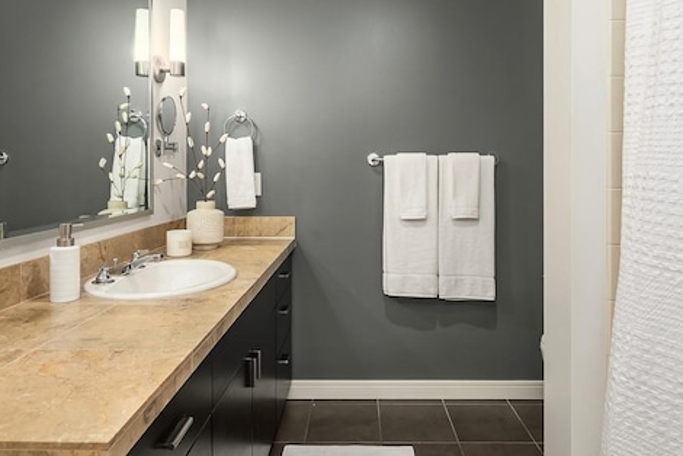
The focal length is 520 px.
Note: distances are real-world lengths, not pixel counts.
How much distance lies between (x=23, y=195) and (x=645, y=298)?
151 cm

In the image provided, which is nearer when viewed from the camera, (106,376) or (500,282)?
(106,376)

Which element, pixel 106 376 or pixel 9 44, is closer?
pixel 106 376

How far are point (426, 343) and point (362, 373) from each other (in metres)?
0.38

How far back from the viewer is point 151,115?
2.20 metres

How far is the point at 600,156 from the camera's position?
132 centimetres

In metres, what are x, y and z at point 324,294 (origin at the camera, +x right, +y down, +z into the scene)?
(-0.09, 0.35, 2.77)

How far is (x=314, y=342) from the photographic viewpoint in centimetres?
278

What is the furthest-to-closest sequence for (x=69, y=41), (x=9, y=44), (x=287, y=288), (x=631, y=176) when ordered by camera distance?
(x=287, y=288) > (x=69, y=41) > (x=9, y=44) > (x=631, y=176)

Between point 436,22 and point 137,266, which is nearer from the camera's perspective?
point 137,266

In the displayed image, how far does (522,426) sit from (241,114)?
6.80 feet

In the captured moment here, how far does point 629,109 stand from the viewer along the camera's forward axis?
1.09 metres

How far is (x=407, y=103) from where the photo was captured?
2.69m

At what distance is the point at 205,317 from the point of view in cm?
119

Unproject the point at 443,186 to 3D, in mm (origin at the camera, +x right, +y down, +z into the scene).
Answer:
(529, -215, 2657)

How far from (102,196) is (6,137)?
521mm

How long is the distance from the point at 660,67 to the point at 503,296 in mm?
1909

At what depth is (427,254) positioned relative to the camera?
268cm

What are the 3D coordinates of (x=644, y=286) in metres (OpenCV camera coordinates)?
(0.60, 0.12, 1.02)

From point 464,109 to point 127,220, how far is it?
5.68ft

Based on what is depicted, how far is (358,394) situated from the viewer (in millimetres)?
2769

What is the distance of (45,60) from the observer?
1452 mm

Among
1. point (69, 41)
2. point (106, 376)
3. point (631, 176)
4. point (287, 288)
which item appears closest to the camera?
point (106, 376)
